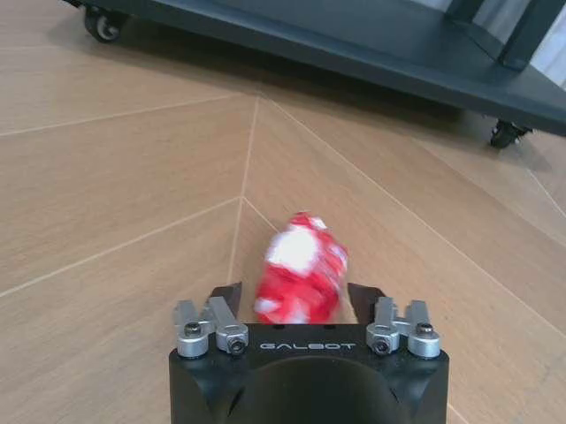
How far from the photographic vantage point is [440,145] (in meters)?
0.458

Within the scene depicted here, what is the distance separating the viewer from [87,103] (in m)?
0.313

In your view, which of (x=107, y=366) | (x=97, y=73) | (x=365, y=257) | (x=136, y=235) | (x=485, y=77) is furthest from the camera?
(x=485, y=77)

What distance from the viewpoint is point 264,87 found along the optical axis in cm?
42.9

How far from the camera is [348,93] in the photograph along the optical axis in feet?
1.598

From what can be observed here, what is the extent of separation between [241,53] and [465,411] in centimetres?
46.7

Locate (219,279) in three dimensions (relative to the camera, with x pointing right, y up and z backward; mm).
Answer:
(-40, -43, -232)

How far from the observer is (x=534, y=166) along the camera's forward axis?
497mm

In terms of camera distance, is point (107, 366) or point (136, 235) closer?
point (107, 366)

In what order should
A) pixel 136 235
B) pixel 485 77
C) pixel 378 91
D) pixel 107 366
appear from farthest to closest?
1. pixel 378 91
2. pixel 485 77
3. pixel 136 235
4. pixel 107 366

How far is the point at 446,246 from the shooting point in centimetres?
32.2

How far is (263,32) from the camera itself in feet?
1.181

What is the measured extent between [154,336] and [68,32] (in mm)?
379

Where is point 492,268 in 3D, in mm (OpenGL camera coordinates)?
(198, -49, -319)

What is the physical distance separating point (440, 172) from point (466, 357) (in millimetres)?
233

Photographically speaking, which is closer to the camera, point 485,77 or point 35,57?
point 35,57

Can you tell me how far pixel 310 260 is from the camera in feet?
0.688

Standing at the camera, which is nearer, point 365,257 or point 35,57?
point 365,257

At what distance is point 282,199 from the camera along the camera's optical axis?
0.994 feet

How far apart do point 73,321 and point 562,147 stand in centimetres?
73.0

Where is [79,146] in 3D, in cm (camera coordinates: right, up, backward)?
(-16.1, 5.6, -27.6)

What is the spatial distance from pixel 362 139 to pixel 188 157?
0.694ft

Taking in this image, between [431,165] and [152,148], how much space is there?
316mm
